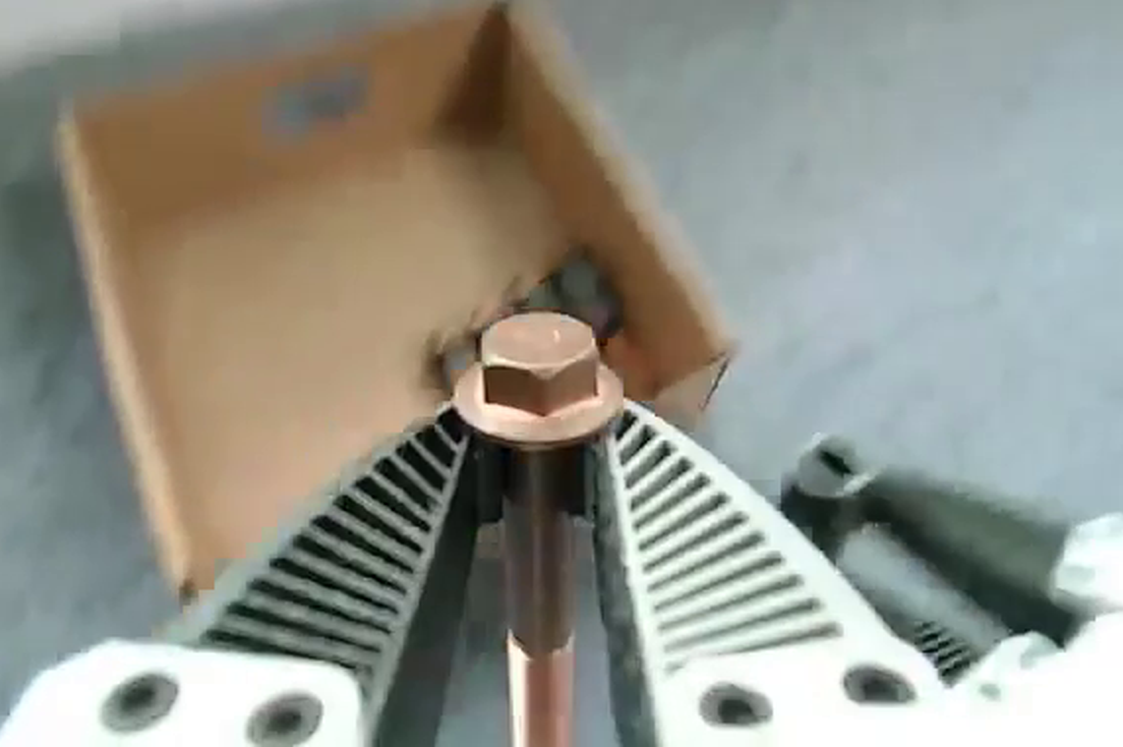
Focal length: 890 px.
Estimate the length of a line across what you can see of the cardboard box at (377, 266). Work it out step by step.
True size ~ 17.7 cm
Edge pixels: (105, 357), (629, 183)
Size in the image = sqrt((629 - 105)**2 + (357 - 183)**2) = 552 px
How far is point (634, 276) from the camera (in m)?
0.323
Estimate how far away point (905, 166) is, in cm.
42.3
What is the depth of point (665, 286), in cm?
30.5
